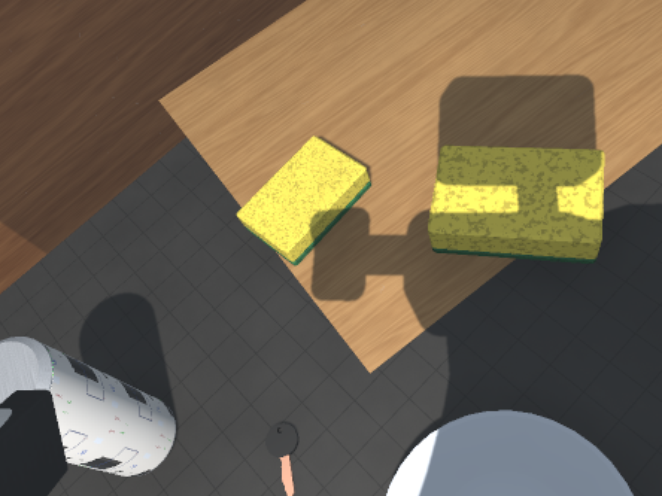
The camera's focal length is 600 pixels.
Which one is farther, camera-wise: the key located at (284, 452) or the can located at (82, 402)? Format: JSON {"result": "key"}
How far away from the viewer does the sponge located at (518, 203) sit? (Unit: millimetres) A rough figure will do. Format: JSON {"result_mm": 394}
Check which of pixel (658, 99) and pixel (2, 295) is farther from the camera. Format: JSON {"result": "pixel (2, 295)"}
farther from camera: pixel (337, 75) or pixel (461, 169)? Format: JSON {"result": "pixel (337, 75)"}
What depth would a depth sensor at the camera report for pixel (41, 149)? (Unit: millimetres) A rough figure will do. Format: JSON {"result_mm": 733}
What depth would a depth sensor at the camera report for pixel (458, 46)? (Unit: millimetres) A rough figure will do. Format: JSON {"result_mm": 515}
